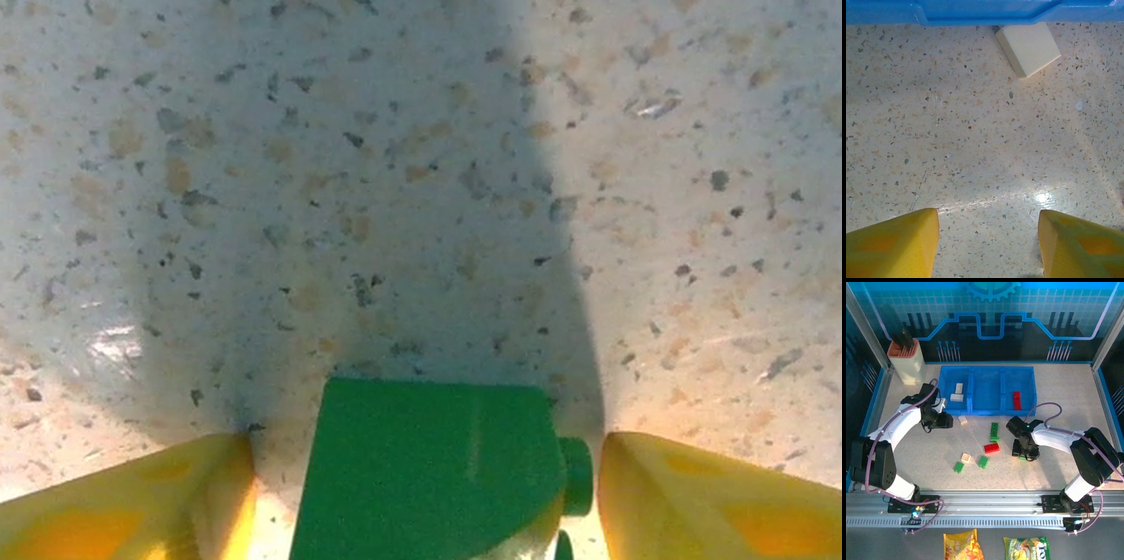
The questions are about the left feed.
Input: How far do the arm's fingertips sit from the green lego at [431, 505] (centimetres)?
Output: It's 2.5 cm.
